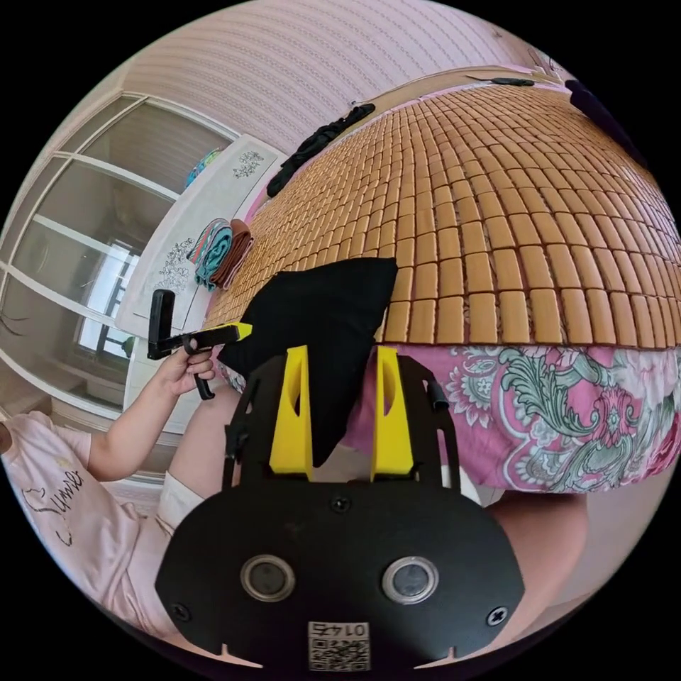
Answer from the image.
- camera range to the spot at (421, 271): 16.3 cm
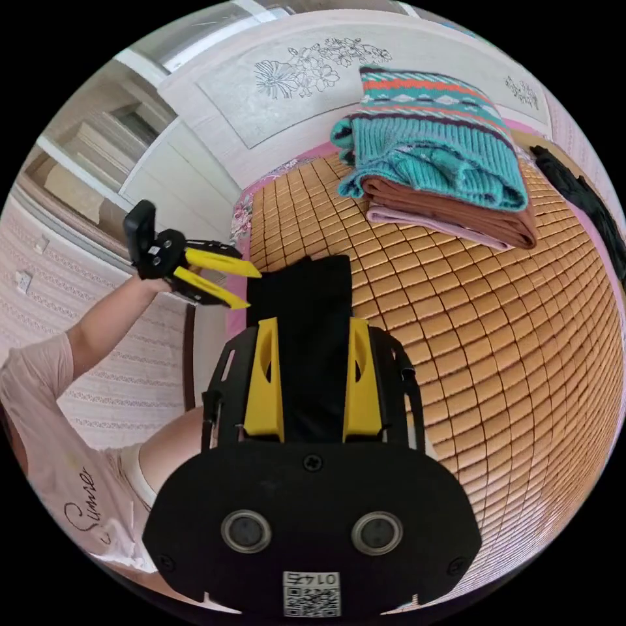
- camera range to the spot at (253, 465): 4.2 cm
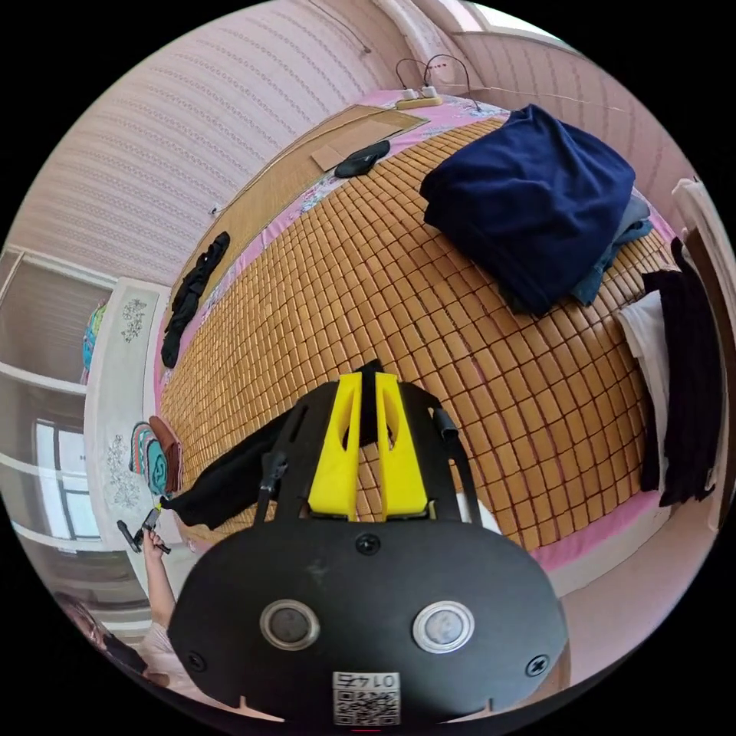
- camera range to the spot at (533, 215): 15.2 cm
